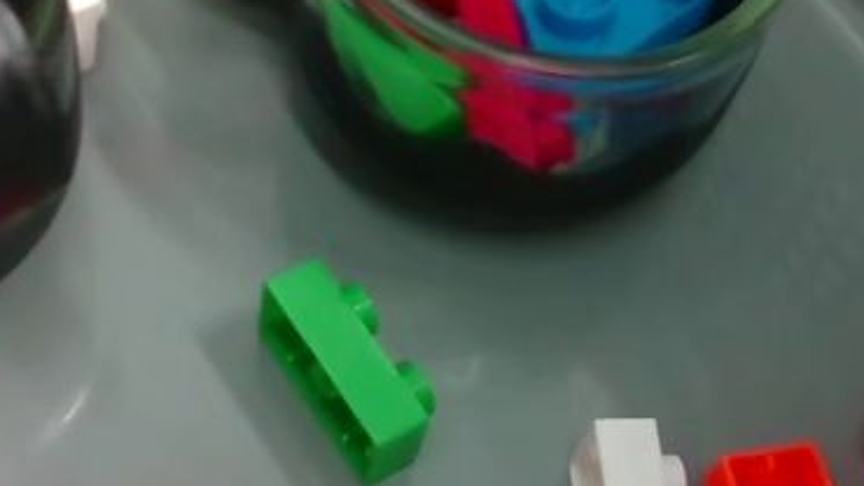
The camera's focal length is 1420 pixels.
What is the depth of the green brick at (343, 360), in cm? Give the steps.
Actual size: about 3.2 cm
Endpoints: (283, 274), (414, 459)
Size in the image = sqrt((414 - 283)^2 + (459 - 274)^2) = 227 px
Depth = focal length * actual size / size in the image = 1420 * 3.2 / 227 = 20.0 cm
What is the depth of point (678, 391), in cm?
21.7
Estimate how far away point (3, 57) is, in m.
0.132
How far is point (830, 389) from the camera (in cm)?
22.1
